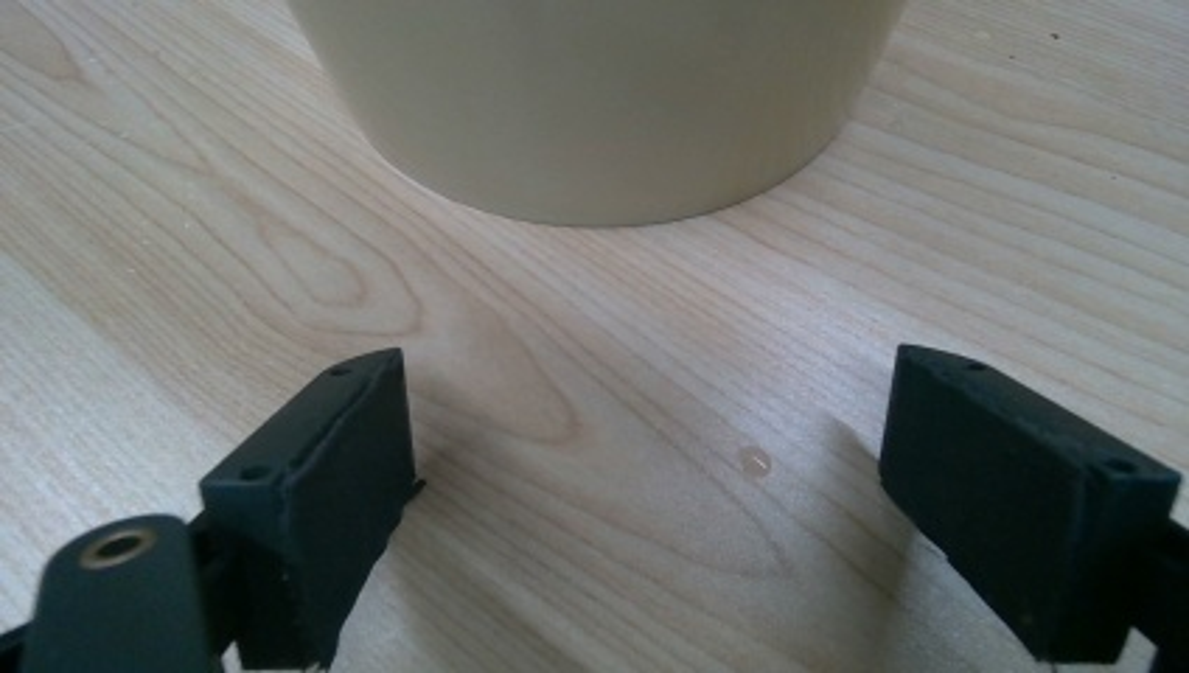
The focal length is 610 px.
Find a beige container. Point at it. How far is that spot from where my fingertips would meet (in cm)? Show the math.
Where the fingertips would meet: at (641, 371), depth ≈ 11.2 cm
Beige container: at (567, 110), depth ≈ 10.0 cm
Ahead = object depth − fingertip depth = 10.0 − 11.2 = -1.2 cm
Right of the fingertips ≈ -1.3 cm
Down from the fingertips ≈ -4.3 cm
Straight-line distance = √(ahead² + right² + down²) = √((-1.2)² + (-1.3)² + (-4.3)²) = 4.6 cm
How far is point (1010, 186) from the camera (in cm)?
13.2
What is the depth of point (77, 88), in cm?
14.8
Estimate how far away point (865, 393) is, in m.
0.108
